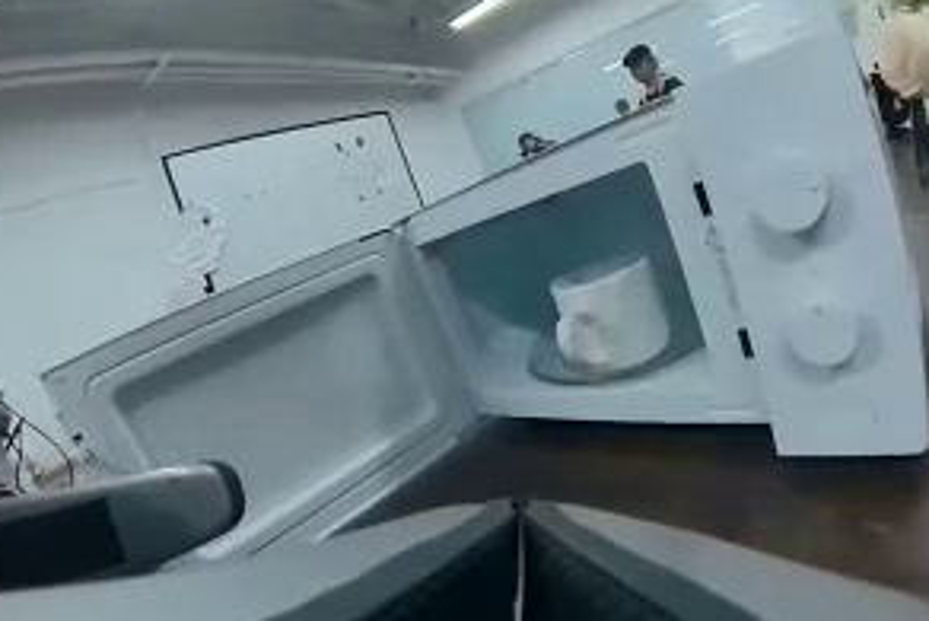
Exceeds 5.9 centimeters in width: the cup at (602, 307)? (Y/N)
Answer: Y.
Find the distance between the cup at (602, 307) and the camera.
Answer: About 40.7 centimeters.
